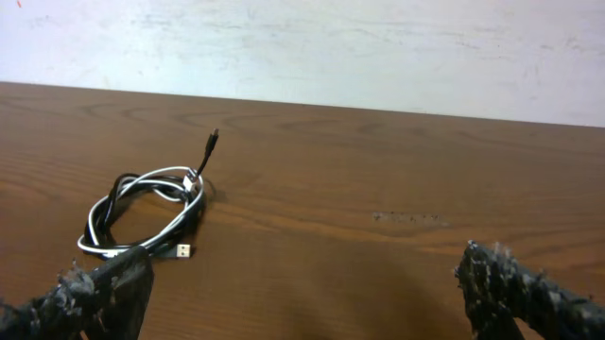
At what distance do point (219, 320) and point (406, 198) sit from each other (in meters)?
0.248

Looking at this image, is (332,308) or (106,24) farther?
(106,24)

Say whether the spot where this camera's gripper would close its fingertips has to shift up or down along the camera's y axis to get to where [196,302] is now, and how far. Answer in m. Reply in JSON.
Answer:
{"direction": "down", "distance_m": 0.079}

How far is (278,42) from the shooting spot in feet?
1.843

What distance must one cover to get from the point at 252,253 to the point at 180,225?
0.257 feet

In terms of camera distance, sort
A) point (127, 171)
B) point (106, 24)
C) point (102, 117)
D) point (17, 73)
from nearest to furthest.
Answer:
point (127, 171)
point (102, 117)
point (106, 24)
point (17, 73)

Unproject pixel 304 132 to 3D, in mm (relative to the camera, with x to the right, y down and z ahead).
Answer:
(9, -60, 515)

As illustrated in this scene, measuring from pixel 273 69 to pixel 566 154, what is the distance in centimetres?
50.6

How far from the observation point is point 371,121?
556 millimetres

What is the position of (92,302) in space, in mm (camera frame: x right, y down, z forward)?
(-46, 30, 68)

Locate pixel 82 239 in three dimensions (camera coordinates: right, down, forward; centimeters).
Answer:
(-21.2, 6.9, 29.8)

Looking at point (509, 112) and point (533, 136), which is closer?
point (533, 136)

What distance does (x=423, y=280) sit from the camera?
27.8 cm

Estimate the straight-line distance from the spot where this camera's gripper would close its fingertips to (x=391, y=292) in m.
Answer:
0.205

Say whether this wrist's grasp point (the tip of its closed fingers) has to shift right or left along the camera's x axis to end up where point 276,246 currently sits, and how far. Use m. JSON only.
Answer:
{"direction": "left", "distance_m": 0.023}

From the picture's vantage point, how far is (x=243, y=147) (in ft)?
1.546

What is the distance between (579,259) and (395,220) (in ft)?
0.580

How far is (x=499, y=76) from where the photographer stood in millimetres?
530

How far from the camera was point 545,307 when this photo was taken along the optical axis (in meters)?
0.065

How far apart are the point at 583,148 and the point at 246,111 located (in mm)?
564

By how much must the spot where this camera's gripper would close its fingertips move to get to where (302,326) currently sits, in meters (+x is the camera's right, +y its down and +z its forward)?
(0.003, 0.091, 0.148)

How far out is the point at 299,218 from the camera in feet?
1.130

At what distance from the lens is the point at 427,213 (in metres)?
0.352

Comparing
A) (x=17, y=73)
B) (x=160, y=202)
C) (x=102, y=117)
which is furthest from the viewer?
(x=17, y=73)

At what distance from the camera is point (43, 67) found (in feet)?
2.216

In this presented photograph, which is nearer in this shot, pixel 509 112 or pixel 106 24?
pixel 509 112

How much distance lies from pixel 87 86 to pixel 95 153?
1.081 ft
